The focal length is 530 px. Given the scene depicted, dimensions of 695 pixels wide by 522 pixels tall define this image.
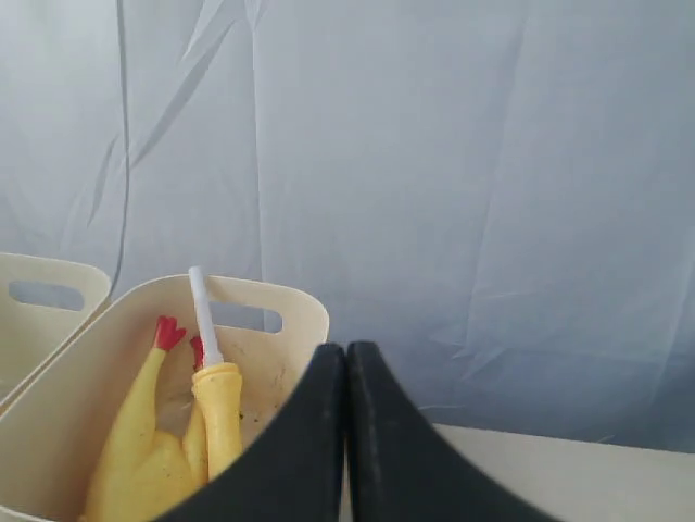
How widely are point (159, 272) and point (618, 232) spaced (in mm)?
520

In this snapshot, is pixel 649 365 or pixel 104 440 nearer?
pixel 104 440

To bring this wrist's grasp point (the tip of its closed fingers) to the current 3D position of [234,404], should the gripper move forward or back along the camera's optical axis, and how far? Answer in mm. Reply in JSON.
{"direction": "forward", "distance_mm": 307}

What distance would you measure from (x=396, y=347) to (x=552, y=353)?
0.183m

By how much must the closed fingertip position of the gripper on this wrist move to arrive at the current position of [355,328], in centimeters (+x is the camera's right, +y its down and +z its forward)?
(1.2, 8.0, 53.6)

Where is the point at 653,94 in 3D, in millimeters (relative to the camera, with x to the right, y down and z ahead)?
(276, -129, 486)

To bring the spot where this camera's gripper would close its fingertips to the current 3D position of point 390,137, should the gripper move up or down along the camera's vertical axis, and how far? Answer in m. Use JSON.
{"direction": "up", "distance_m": 0.131}

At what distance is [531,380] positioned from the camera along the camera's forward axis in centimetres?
65.9

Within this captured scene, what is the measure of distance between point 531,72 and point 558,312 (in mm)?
275

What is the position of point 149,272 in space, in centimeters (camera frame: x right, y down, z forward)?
(-24.0, 4.2, 65.6)

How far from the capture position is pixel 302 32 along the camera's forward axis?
49.0 cm

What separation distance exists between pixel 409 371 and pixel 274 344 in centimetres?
24.6

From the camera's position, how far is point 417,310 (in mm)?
633

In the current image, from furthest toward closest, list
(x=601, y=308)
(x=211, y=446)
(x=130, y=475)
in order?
(x=601, y=308) > (x=211, y=446) > (x=130, y=475)

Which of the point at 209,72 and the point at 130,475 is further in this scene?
the point at 209,72

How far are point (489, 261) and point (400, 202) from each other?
122mm

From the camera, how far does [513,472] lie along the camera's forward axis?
1.626 ft

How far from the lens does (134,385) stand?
429 millimetres

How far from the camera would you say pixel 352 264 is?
0.610 metres

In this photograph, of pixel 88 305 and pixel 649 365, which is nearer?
pixel 88 305

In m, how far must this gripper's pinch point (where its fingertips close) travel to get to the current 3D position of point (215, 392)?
0.336

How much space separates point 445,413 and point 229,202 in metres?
0.389

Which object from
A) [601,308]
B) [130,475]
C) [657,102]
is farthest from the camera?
[601,308]

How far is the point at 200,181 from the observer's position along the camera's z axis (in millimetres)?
583

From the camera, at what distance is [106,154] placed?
59.0 centimetres

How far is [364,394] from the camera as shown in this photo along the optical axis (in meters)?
0.092

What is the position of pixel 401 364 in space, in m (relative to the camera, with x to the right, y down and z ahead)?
(0.070, 0.160, 0.675)
